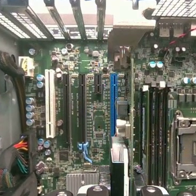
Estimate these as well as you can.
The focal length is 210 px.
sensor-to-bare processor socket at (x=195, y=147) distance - 11.0 in
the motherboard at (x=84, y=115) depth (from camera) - 11.0 in
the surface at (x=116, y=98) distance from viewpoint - 10.9 in
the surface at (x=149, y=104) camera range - 10.9 in
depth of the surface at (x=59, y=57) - 11.1 in
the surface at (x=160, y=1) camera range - 8.0 in
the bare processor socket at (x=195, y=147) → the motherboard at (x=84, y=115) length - 6.2 in
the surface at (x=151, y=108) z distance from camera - 10.9 in
